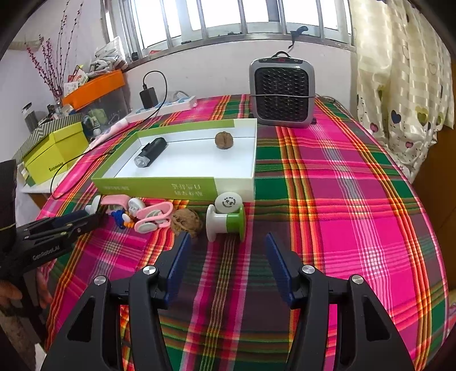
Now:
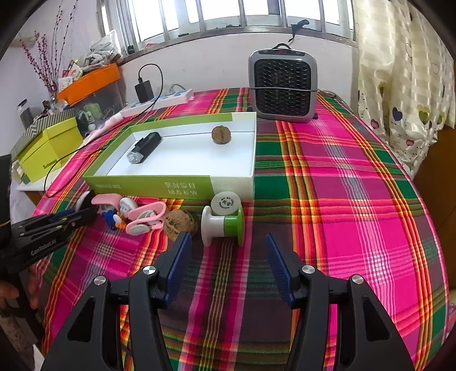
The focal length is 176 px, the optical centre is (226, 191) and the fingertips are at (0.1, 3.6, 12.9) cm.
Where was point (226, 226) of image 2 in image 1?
[229, 224]
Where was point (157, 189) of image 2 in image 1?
[163, 190]
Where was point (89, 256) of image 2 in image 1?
[98, 253]
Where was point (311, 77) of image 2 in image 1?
[309, 84]
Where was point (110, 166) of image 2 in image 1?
[118, 169]
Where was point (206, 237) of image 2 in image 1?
[211, 233]
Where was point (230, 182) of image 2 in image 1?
[232, 184]
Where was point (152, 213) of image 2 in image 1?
[159, 212]
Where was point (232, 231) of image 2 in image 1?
[234, 228]
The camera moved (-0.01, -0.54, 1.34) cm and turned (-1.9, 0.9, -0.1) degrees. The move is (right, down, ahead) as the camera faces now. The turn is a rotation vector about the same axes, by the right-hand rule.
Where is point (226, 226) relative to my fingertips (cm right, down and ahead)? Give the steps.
Same point in image 1: (229, 224)
Lens distortion: small
Without the rotation = (229, 224) rotated by (1.9, -0.9, 0.1) degrees = (226, 218)
Disparity in y = 218 − 226 = -8 px, too small to triangulate
Depth by eye ≈ 13.2 cm
Right of the camera = (x − centre x) × depth ÷ focal length = (226 − 226) × 13.2 ÷ 176 = 0.0 cm
Down from the camera = (y − centre y) × depth ÷ focal length = (226 − 191) × 13.2 ÷ 176 = 2.6 cm
From the fingertips = (right, down, depth) − fingertips = (0.0, 2.6, 13.2) − (0.1, 3.6, 12.9) = (-0.1, -1.0, 0.3) cm
Is that point where the fingertips would close? maybe
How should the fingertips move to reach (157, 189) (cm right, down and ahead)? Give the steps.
Same point in image 1: (163, 190)
Lens distortion: small
Without the rotation = (163, 190) rotated by (1.9, -0.9, 0.1) degrees = (160, 184)
Disparity in y = 184 − 189 = -5 px, too small to triangulate
Depth by eye ≈ 17.9 cm
Right of the camera ≈ -7.5 cm
Down from the camera ≈ -0.2 cm
From the fingertips = (right, down, depth) − fingertips = (-7.5, -0.2, 17.9) − (0.1, 3.6, 12.9) = (-7.6, -3.8, 5.0) cm
Is that point where the fingertips would close? no
